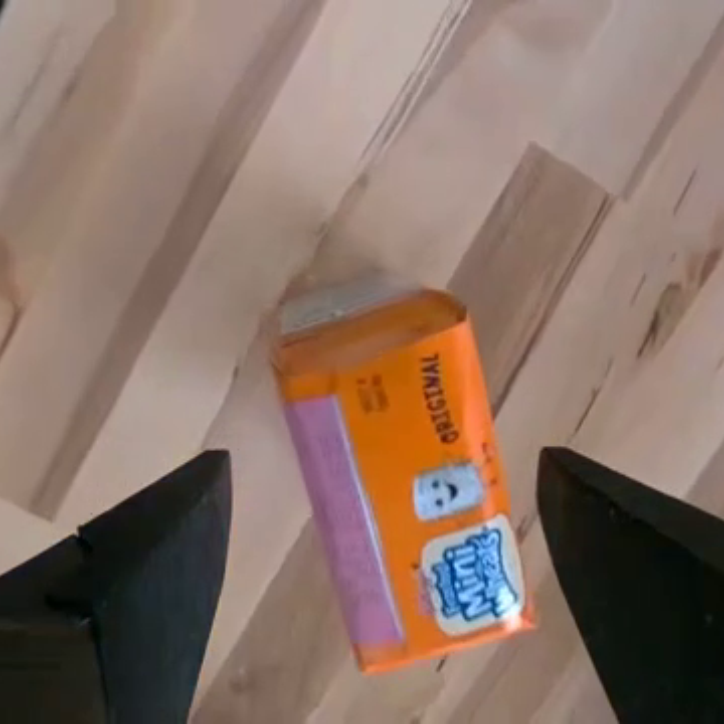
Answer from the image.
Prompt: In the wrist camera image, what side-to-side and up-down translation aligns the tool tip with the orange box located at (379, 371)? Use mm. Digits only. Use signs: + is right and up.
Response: -1, +11

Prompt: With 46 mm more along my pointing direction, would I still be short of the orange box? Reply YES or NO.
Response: NO

